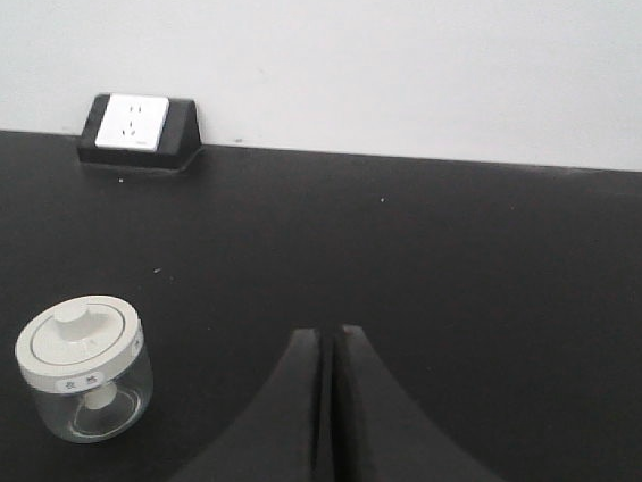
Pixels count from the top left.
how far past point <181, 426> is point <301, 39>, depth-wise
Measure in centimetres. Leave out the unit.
31.0

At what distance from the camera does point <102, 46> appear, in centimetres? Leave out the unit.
77.6

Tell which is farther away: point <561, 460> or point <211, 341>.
point <211, 341>

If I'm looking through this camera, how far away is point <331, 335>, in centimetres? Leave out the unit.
49.9

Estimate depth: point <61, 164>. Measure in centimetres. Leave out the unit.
78.2

